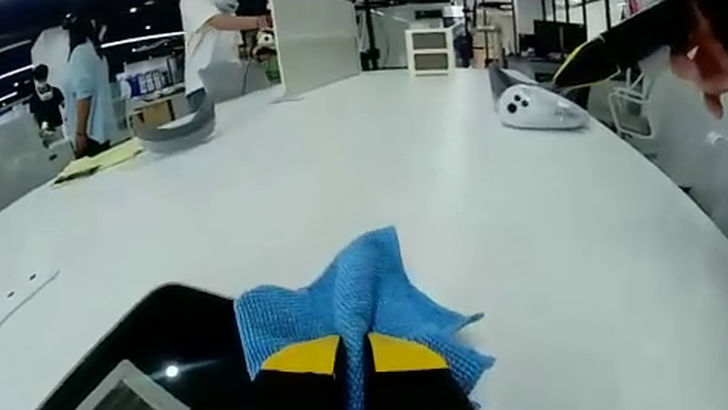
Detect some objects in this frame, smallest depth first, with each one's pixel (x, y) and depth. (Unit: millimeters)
1. white vr controller: [520, 103]; 399 mm
2. yellow paper: [130, 149]; 636 mm
3. white box: [430, 51]; 1128 mm
4. computer monitor: [562, 39]; 2576 mm
5. computer monitor: [526, 42]; 2824 mm

